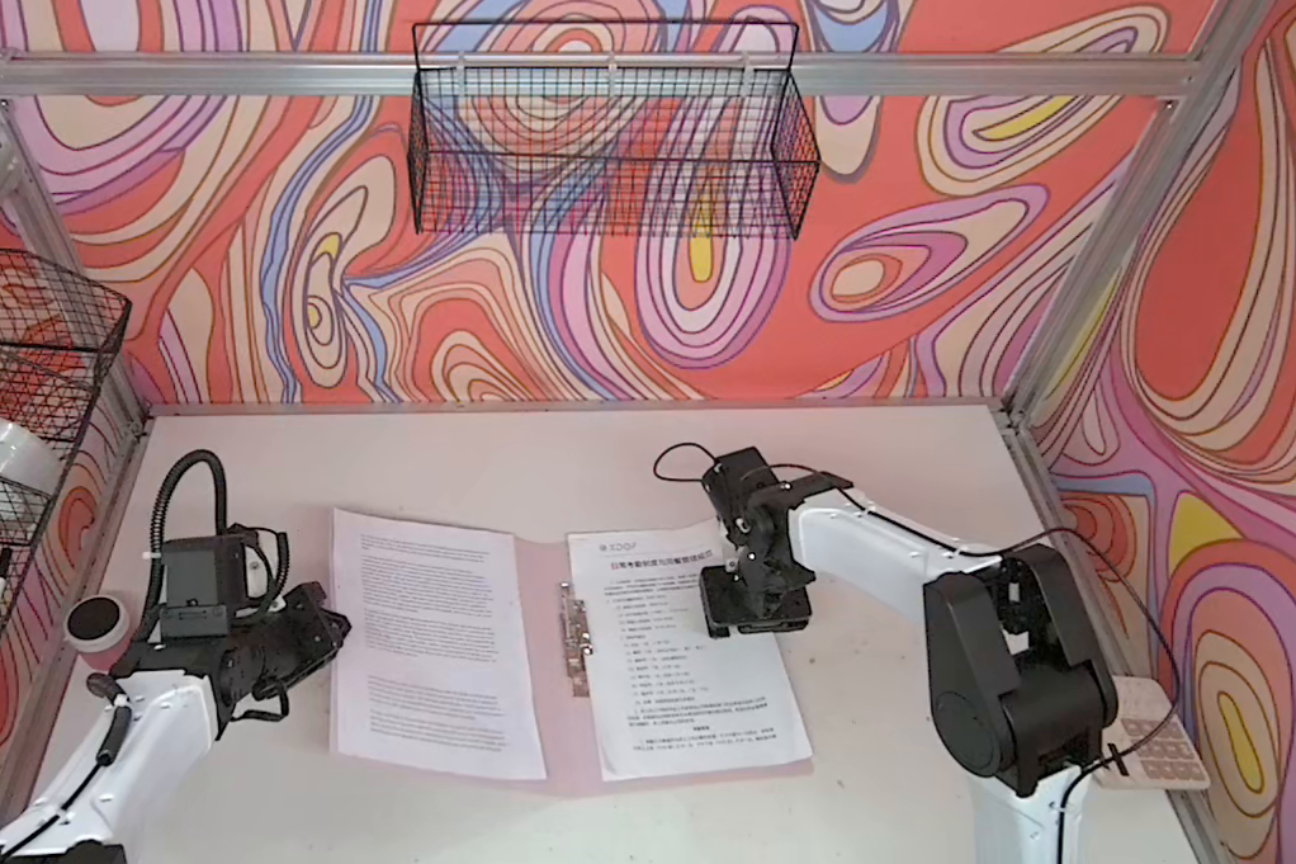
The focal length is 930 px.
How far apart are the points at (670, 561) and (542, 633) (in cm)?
18.2
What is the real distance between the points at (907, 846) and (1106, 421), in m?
0.584
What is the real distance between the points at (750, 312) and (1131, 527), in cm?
50.3
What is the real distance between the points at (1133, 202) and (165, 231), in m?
1.090
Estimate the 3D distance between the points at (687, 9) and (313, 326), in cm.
57.1
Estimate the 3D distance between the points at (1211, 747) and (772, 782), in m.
0.449
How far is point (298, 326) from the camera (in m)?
1.178
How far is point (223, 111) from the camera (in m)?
0.971
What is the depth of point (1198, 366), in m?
0.933
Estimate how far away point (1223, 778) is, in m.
0.914
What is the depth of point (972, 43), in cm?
94.3
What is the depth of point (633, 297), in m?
1.160
